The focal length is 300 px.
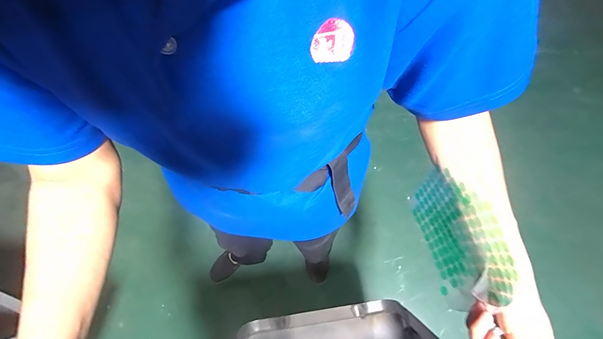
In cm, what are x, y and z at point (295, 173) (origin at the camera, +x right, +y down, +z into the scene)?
(-0.6, 0.4, 31.1)

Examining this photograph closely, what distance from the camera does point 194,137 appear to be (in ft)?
0.811

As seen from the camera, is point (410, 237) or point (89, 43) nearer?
point (89, 43)

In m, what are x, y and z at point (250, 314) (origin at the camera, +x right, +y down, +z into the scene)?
(-0.209, 0.598, 1.240)

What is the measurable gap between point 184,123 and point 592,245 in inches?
62.45

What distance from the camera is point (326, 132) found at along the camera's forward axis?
268 millimetres

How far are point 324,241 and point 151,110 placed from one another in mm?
468

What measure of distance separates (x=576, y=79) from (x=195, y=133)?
1.877 metres

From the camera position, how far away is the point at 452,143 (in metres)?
0.323

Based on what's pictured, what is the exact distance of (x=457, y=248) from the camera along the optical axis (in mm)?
360

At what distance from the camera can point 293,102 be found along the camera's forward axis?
0.749ft

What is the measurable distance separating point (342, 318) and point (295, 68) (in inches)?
23.33

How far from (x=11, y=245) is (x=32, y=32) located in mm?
1796

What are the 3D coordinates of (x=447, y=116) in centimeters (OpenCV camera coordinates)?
(14.7, -5.3, 30.3)

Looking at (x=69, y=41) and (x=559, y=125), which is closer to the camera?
(x=69, y=41)

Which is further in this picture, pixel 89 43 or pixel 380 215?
pixel 380 215

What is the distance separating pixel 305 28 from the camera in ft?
0.630

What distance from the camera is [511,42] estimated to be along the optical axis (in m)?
0.241

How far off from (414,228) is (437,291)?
248 millimetres

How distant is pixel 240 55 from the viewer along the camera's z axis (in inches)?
7.68

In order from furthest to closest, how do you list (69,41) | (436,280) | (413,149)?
(413,149) → (436,280) → (69,41)

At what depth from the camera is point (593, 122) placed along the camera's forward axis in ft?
4.472

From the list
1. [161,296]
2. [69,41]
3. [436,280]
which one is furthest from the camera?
[161,296]
